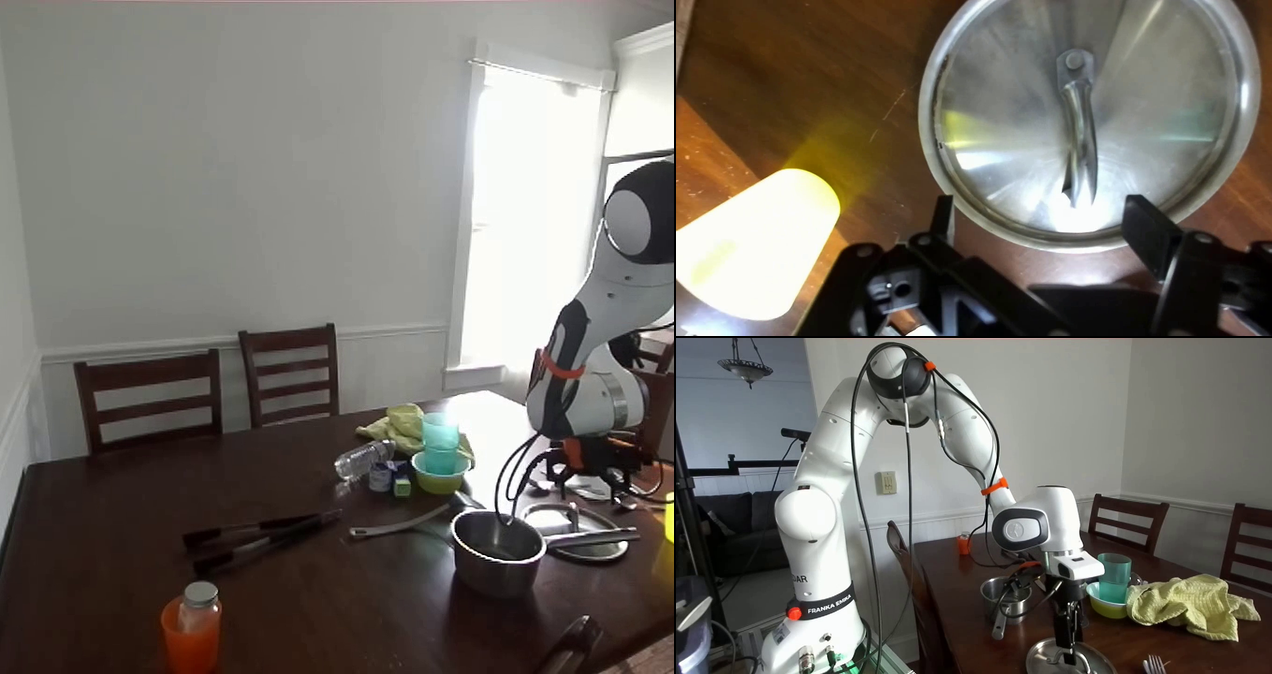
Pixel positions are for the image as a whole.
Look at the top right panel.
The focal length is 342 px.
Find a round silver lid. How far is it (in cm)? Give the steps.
Position in the image: (1117, 121)
Endpoints: (918, 126), (1254, 126)
Size in the image = 1254 − 918 = 336 px
Real size ≈ 18.4 cm
Depth = focal length × real size / size in the image = 342 × 18.4 / 336 = 18.7 cm
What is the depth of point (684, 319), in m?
0.409
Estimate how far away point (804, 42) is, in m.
0.207
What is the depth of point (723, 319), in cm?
39.7
